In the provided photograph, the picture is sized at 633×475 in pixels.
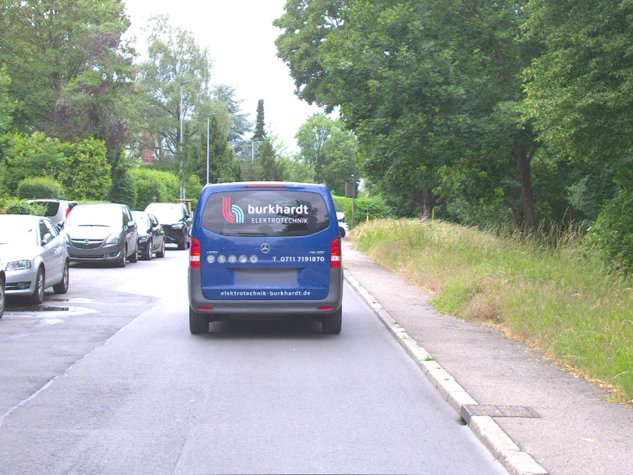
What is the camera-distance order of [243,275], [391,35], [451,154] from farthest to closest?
[451,154]
[391,35]
[243,275]

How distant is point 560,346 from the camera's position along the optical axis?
47.0 feet

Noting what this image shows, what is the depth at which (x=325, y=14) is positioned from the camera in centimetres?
7374

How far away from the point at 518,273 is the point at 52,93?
47.5 metres

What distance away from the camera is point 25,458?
8279 mm

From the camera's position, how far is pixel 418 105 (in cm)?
3438

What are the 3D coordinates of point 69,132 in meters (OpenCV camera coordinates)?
(-11.51, -4.88, 63.12)

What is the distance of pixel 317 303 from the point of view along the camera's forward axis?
15.3 meters

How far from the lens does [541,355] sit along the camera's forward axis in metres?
14.1

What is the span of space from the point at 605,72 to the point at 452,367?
8188mm

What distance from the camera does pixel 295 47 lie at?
76.9m

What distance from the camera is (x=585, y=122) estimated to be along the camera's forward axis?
19.3 m

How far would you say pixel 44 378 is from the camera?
39.7 ft

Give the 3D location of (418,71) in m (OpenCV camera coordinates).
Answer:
(2.56, -4.15, 34.05)

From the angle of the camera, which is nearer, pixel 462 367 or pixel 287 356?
pixel 462 367

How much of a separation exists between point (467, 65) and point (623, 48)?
1542cm

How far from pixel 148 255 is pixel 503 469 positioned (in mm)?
29274

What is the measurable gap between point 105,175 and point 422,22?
30817 mm

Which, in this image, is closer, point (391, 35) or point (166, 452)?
point (166, 452)

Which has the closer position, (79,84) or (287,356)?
(287,356)

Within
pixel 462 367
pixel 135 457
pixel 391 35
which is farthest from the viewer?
pixel 391 35

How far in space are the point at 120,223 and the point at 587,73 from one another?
16.7 m

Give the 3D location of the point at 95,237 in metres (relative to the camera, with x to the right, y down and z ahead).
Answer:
(-5.48, -0.01, 33.52)
